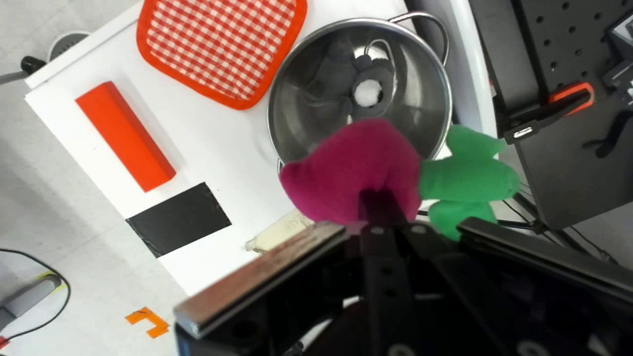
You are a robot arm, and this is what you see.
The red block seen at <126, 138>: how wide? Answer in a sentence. The red block seen at <126, 138> has a width of 1.3 in.
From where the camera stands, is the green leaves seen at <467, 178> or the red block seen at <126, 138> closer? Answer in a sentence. Between the green leaves seen at <467, 178> and the red block seen at <126, 138>, the one closer to the camera is the green leaves.
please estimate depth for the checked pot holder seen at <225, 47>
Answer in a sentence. The checked pot holder seen at <225, 47> is at a depth of 11.1 in.
